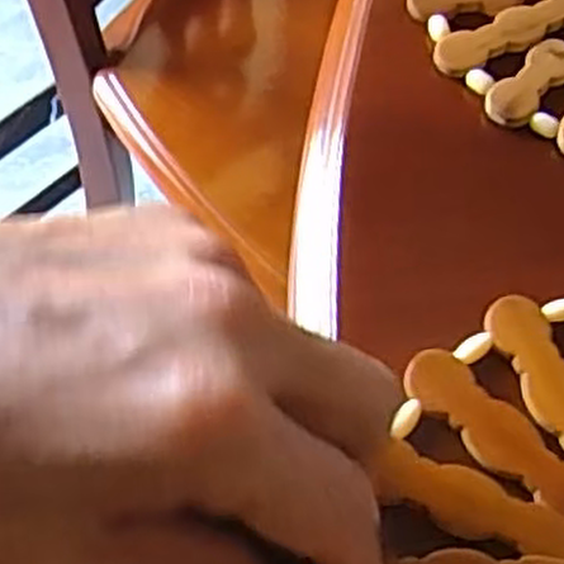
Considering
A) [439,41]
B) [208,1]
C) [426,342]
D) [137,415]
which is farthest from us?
[208,1]

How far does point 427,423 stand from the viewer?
0.272 m

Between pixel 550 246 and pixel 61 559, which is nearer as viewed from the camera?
pixel 61 559

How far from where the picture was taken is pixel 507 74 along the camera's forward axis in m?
0.327

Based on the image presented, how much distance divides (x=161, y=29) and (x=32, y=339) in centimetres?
66.9

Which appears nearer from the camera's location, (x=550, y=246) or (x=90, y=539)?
(x=90, y=539)

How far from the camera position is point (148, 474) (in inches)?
7.28

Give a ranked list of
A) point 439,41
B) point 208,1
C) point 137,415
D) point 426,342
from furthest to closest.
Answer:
point 208,1 → point 439,41 → point 426,342 → point 137,415

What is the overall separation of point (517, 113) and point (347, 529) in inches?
6.73

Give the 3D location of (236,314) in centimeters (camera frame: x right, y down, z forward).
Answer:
(-0.9, 0.7, 19.5)

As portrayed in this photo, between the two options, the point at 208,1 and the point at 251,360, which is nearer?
the point at 251,360

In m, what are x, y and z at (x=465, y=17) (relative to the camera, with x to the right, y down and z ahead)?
(0.066, -0.096, 0.337)

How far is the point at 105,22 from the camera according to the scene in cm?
73.2

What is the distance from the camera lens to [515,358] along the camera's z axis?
27.9 centimetres

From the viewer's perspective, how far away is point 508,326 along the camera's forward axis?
282 millimetres

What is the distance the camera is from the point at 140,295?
0.641 feet

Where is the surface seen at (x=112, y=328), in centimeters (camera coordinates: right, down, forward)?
(-3.3, 0.9, 19.0)

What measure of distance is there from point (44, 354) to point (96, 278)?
0.072 feet

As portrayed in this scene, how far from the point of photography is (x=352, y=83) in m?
0.338

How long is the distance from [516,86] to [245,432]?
190mm

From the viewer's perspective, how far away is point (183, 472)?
0.184 meters

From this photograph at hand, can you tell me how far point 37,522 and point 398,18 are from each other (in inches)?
8.94

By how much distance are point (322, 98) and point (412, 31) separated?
4.1 centimetres
